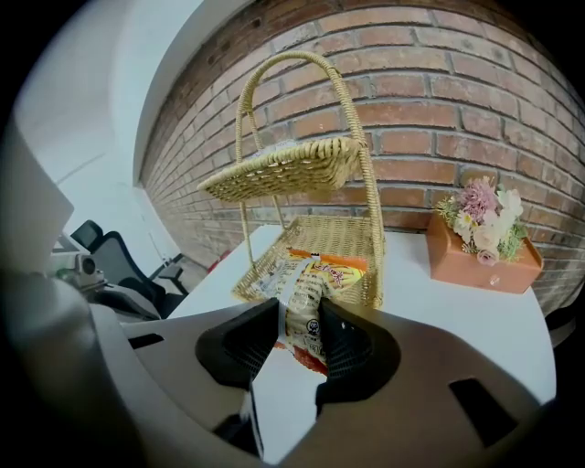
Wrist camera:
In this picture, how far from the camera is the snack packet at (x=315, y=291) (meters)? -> 0.095m.
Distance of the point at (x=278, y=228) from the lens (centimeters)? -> 46.9cm, roughly.
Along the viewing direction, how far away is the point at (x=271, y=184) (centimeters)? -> Maybe 10.0cm.
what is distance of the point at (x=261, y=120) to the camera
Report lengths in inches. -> Its depth is about 11.8in.
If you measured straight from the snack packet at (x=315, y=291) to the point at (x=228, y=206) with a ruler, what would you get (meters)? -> That's roughly 0.593m.
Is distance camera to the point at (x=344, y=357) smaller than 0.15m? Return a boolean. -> True
